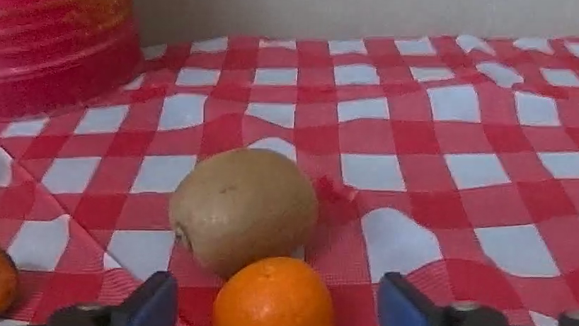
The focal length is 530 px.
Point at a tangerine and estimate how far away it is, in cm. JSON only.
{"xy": [274, 319], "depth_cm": 14.9}
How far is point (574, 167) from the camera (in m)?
0.26
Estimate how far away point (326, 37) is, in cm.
46.0
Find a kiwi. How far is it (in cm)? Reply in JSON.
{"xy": [247, 207], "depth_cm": 18.8}
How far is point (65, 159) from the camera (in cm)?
28.8
